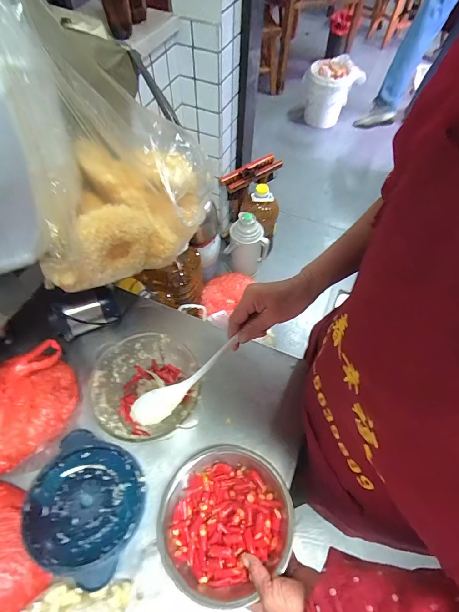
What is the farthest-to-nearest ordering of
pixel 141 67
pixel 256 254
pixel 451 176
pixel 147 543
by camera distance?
pixel 256 254
pixel 141 67
pixel 147 543
pixel 451 176

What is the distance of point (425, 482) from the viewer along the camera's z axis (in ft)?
0.719

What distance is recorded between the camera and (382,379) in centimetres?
23.7

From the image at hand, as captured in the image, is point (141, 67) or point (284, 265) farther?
point (284, 265)

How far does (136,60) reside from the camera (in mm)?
590

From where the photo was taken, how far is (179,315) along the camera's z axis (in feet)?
2.340

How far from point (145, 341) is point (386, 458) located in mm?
415

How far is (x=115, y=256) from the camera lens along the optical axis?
49.6cm

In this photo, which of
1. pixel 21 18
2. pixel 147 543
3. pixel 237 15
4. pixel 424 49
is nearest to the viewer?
pixel 21 18

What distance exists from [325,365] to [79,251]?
356 mm

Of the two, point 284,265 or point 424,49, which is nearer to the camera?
point 284,265

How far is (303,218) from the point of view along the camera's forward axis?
1.831 m

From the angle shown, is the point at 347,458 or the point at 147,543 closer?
the point at 347,458

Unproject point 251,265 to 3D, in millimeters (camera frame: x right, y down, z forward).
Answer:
(117, -219, 1736)

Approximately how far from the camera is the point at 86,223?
0.435 metres

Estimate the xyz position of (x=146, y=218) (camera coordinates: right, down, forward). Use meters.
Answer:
(-0.125, -0.131, 0.489)

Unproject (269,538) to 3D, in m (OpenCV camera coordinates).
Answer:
(0.055, 0.319, 0.443)

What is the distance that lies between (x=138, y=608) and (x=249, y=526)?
168 millimetres

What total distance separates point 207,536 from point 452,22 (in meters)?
2.927

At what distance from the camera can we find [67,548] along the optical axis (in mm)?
455

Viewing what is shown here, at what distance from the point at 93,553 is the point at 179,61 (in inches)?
54.78

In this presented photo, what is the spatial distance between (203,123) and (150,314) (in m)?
0.980

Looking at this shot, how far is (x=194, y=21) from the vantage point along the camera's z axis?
3.562 feet
